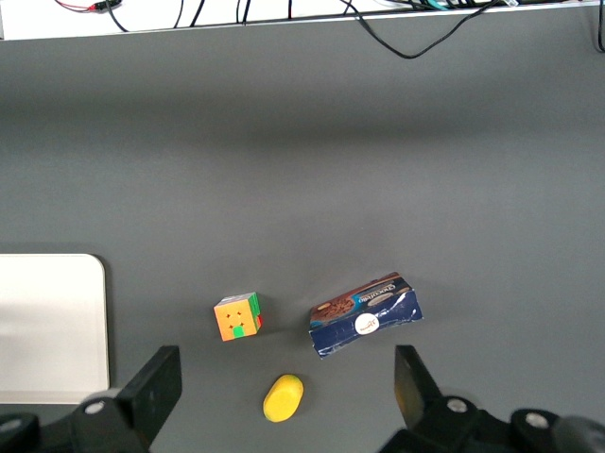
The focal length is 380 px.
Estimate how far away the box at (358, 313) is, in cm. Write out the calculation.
Real span ≈ 15.4 cm
Opposite edges: (310, 333), (414, 292)
Span in the image = √((414 − 310)² + (333 − 292)²) = 112 px
Depth = focal length × real span ÷ span in the image = 380 × 15.4 ÷ 112 = 52.2 cm
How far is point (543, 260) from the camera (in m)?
0.617
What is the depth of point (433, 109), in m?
0.607
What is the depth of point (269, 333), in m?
0.626
